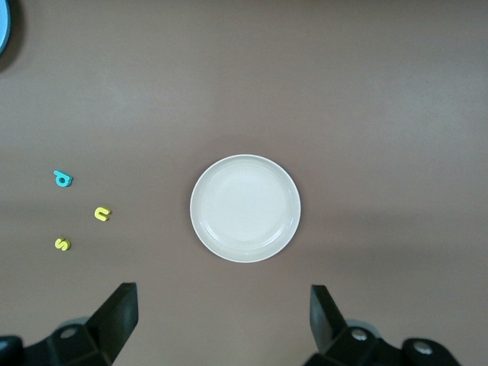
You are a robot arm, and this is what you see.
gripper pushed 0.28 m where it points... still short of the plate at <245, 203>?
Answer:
yes
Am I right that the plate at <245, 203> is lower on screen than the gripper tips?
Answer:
no
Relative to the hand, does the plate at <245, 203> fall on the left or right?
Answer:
right
